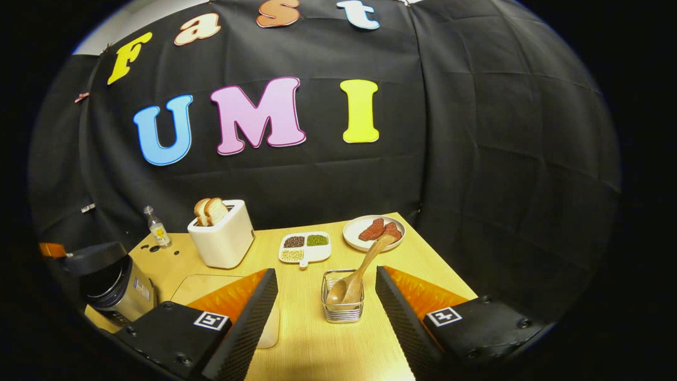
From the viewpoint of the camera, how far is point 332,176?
32.78 inches

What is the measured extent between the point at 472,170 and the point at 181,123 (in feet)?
4.181

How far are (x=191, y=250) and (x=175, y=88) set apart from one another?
0.742 metres

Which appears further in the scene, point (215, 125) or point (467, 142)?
point (467, 142)

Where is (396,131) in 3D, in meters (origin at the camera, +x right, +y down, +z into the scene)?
(0.274, -0.304, 0.866)

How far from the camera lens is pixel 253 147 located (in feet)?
2.305

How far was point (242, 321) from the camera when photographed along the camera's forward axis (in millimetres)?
68

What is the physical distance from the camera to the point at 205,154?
64.7cm

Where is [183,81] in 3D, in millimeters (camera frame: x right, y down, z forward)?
(-623, -500, 501)

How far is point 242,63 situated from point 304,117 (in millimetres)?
378

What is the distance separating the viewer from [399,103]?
2.727 ft

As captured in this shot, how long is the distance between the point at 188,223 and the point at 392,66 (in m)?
1.263

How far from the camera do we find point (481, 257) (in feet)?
2.450

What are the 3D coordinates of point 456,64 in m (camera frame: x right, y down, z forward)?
(0.610, -0.694, 0.671)

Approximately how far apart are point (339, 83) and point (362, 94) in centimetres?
11.4

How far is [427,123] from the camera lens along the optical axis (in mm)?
910

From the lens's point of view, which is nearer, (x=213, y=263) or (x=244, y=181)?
(x=213, y=263)

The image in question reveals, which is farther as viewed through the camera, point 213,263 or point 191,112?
point 191,112

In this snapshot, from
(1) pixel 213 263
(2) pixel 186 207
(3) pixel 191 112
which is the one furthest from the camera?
(2) pixel 186 207

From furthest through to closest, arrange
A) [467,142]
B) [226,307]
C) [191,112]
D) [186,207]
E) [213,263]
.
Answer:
[467,142]
[186,207]
[191,112]
[213,263]
[226,307]

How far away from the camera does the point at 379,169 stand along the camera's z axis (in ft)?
2.920

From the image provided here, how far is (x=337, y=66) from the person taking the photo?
69.7 cm

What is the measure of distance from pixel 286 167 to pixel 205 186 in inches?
13.92
